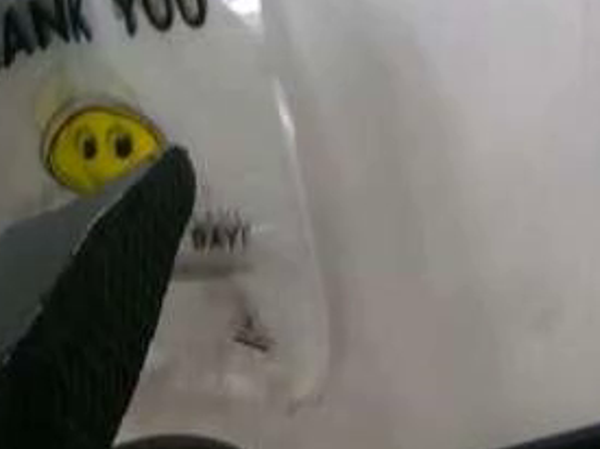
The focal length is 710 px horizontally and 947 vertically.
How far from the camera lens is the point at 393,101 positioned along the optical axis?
573mm

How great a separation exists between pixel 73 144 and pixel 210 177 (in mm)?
122

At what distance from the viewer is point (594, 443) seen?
680 mm

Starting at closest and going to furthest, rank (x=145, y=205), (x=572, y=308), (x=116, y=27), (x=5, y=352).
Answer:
1. (x=5, y=352)
2. (x=145, y=205)
3. (x=116, y=27)
4. (x=572, y=308)

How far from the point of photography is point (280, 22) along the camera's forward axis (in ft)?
1.825

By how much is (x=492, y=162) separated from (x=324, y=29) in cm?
16.6

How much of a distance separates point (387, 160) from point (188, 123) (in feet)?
0.542

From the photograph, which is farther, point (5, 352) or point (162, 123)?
point (162, 123)

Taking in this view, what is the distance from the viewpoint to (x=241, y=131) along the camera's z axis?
0.512m

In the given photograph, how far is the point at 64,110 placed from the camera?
58.0cm

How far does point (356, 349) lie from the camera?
653mm

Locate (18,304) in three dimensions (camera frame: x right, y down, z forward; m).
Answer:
(-0.031, 0.006, 0.086)

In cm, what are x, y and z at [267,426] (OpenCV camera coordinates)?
(-2.8, 14.1, 68.6)

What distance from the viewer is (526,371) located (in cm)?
65.8

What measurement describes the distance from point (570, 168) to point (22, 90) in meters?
0.441

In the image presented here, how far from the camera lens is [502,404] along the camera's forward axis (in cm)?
67.2

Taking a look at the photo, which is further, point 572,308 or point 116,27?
point 572,308

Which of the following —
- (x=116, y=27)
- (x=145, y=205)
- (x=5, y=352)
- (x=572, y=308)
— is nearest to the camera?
(x=5, y=352)

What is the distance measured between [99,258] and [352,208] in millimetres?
516

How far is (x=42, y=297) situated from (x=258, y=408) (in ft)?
1.986

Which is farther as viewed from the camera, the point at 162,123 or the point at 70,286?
the point at 162,123

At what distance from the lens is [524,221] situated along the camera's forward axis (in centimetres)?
60.3

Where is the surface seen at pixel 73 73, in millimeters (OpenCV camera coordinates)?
(-170, -88, 567)
